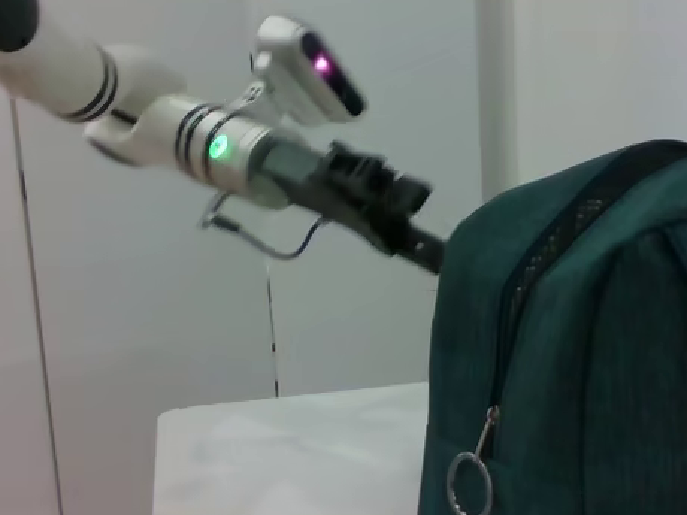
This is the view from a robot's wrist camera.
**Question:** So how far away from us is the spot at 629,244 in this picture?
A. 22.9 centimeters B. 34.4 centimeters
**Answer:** B

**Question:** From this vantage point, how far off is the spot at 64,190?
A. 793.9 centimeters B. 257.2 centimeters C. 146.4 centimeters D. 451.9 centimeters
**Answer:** C

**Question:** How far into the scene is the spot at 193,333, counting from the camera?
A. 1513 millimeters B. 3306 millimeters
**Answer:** A

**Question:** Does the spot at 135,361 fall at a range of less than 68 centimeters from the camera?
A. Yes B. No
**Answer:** B

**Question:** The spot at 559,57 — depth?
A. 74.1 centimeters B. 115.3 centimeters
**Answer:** B

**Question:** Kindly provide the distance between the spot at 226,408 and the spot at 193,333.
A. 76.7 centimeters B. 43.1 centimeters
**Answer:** A

